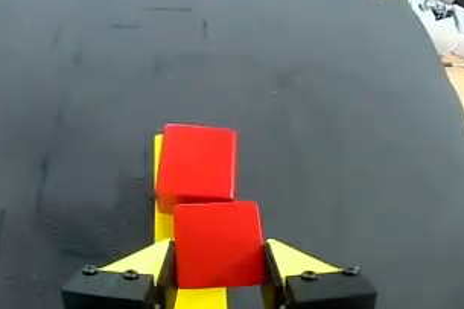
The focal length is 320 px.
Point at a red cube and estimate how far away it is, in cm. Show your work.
Position in the image: (219, 238)
Opposite edges: (174, 247), (263, 242)
Span in the image = sqrt((263 - 174)^2 + (247 - 242)^2) = 89 px
Real span: about 3.0 cm
Depth = focal length * real span / span in the image = 320 * 3.0 / 89 = 10.8 cm
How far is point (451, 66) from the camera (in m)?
1.62
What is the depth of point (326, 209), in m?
0.25
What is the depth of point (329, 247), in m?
0.23
